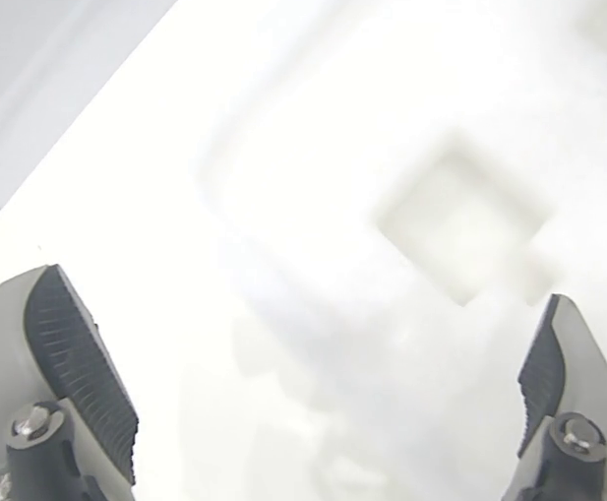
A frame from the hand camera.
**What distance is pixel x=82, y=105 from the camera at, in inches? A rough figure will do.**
48 inches

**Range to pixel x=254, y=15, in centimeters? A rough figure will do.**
21 centimeters

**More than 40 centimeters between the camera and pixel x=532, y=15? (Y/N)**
N

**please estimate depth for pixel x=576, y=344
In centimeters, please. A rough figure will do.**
10 centimeters

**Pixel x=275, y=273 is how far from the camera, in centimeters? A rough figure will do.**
19 centimeters

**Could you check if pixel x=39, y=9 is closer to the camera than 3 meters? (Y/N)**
Y

